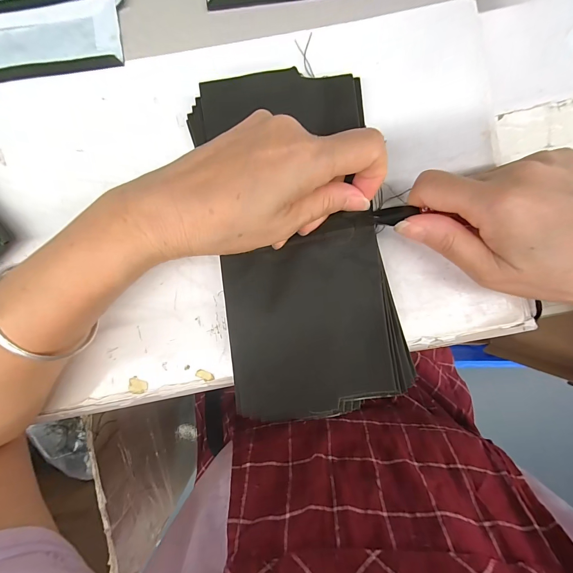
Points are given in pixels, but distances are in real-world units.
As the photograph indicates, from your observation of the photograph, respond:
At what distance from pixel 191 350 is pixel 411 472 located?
0.186 meters

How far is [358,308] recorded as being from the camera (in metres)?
0.213

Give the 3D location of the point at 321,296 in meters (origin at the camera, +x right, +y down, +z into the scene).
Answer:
(0.024, 0.007, 0.214)

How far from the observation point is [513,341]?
845 mm

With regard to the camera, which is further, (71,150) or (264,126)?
(71,150)

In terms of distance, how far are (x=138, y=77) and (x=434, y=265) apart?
0.265m

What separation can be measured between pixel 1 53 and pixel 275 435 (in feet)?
1.211

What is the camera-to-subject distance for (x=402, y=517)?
0.196 meters

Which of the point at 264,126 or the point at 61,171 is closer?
the point at 264,126

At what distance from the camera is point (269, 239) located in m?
0.176

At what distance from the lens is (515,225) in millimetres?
165

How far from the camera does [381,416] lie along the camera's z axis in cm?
27.9

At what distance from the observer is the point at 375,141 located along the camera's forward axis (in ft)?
0.529

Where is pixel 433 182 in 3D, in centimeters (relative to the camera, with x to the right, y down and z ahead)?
(8.9, -6.3, 18.5)

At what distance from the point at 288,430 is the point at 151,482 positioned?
26.5 cm

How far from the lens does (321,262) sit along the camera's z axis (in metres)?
0.211

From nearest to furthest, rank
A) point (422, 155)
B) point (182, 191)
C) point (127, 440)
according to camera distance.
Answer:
1. point (182, 191)
2. point (422, 155)
3. point (127, 440)

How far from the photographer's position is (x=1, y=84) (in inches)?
9.21

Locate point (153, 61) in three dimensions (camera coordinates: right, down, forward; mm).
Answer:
(-100, -169, 231)

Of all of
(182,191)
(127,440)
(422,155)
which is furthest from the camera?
(127,440)

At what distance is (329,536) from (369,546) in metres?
0.023

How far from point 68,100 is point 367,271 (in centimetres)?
26.1

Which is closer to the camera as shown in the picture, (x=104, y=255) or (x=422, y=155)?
(x=104, y=255)
